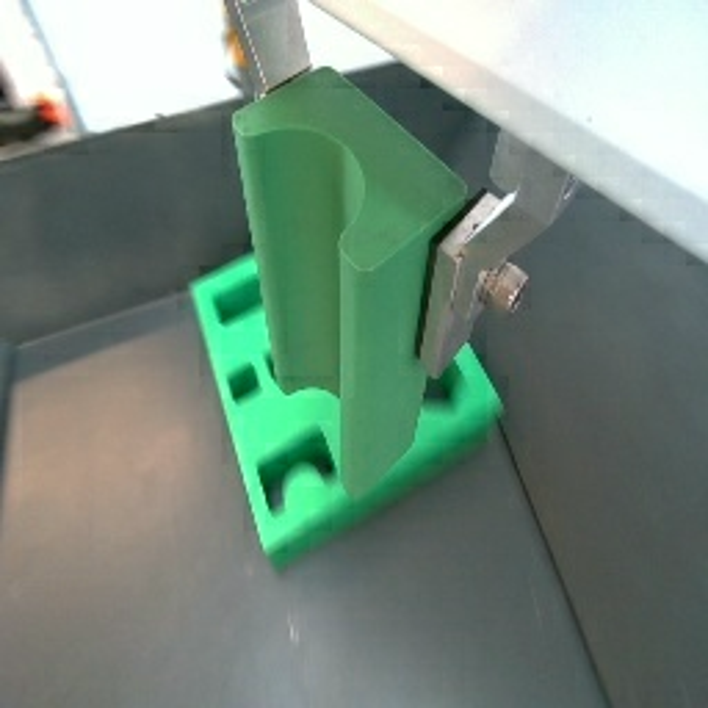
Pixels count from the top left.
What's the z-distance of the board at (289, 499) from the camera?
36.0 centimetres
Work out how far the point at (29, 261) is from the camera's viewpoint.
44.6 centimetres
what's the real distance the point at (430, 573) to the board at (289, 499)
13.5 centimetres
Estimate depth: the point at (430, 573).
38.0 centimetres
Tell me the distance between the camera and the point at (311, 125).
12.3 centimetres
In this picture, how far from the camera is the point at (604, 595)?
34.2 centimetres
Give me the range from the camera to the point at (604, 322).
37.0 centimetres
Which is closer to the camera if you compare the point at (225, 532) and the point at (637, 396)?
The point at (637, 396)
